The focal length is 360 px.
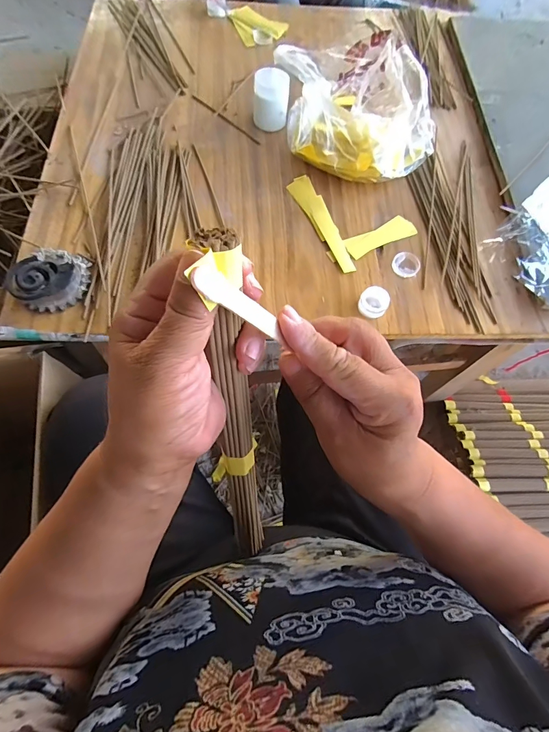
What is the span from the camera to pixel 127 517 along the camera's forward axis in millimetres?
194

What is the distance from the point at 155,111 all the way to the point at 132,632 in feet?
2.291

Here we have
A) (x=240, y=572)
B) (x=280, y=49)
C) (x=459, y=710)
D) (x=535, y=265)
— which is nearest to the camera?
(x=459, y=710)

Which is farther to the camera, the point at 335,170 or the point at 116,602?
the point at 335,170

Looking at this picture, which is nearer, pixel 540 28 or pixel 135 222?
pixel 135 222

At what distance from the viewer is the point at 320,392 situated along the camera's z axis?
197mm

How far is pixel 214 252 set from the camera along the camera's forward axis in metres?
0.154

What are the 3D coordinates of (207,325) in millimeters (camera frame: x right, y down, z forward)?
(-29, -18, 159)

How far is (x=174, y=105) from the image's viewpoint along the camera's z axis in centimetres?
60.5

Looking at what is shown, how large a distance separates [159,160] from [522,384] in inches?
36.88

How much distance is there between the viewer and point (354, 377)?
178mm

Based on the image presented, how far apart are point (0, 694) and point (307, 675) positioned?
0.510 ft

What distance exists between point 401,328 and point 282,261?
0.186 metres

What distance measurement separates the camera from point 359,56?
0.611 m

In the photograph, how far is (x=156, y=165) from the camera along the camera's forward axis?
1.805ft

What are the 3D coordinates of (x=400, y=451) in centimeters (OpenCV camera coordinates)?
(6.6, 4.5, 19.1)

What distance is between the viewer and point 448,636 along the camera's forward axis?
193 millimetres

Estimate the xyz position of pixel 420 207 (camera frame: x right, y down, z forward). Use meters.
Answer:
(0.222, -0.241, 0.552)

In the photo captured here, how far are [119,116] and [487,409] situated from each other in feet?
3.029

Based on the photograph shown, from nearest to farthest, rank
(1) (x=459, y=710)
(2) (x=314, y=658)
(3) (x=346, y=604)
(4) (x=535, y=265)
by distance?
(1) (x=459, y=710)
(2) (x=314, y=658)
(3) (x=346, y=604)
(4) (x=535, y=265)

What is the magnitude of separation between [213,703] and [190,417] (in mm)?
124

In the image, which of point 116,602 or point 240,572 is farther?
point 240,572

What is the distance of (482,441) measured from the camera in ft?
2.420
